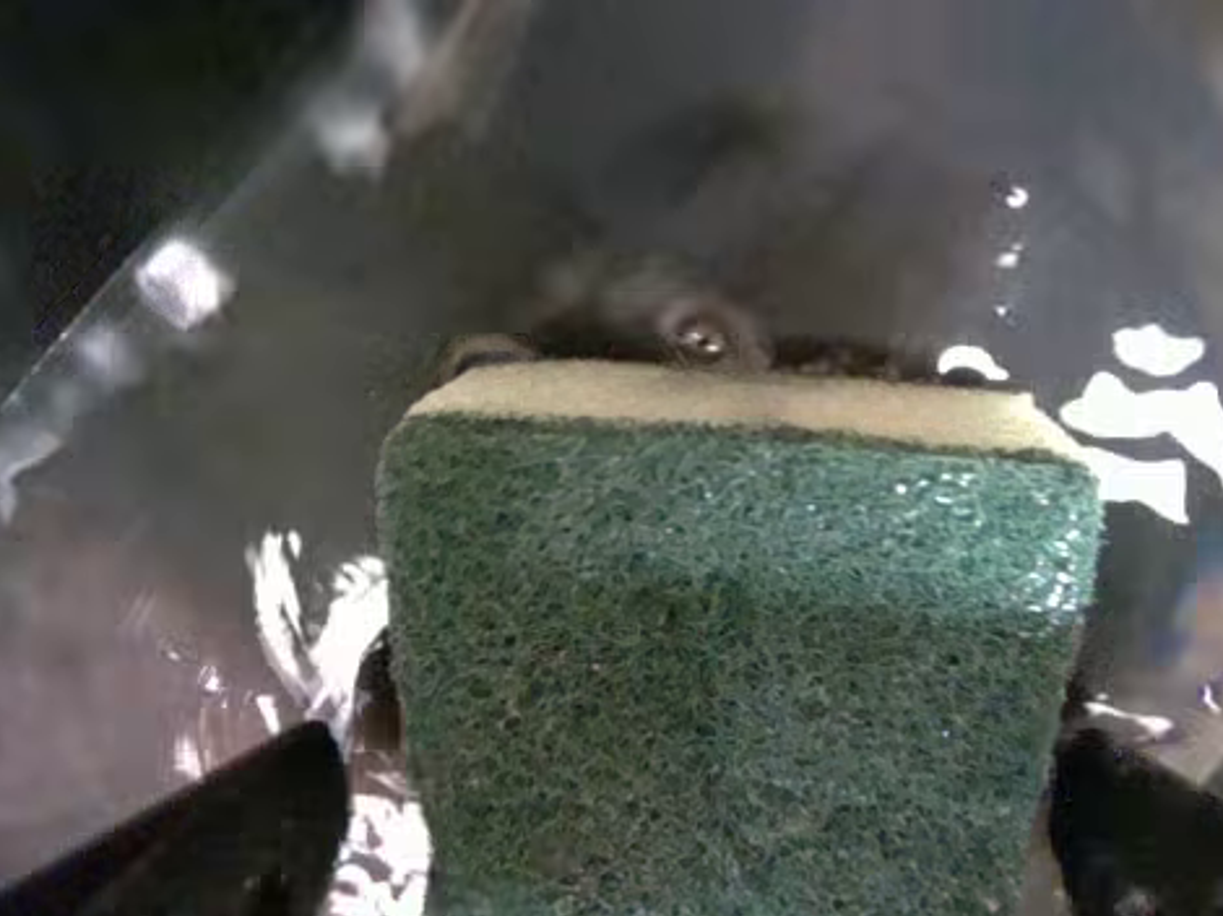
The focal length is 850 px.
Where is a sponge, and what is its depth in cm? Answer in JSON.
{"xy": [737, 680], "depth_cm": 7.6}
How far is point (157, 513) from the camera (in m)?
0.10
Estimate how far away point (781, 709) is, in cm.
7.6
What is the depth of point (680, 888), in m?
0.08
